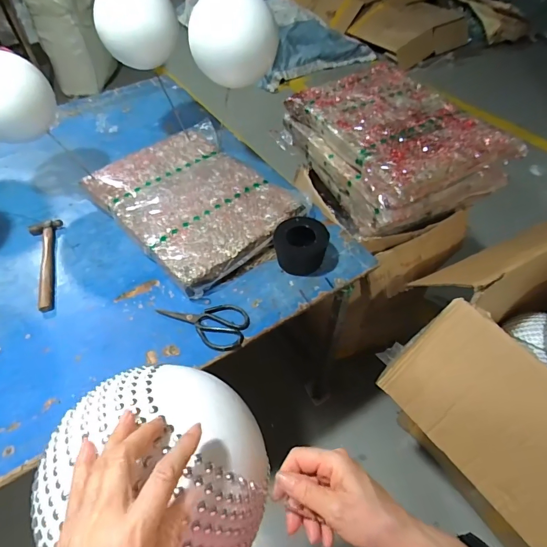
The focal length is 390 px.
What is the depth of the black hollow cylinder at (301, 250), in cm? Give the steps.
Opposite edges: (301, 216), (301, 276)
Actual size: about 12.9 cm
Apparent size = 276 - 216 = 60 px
Distance from the camera = focal length * actual size / apparent size = 390 * 12.9 / 60 = 83.8 cm
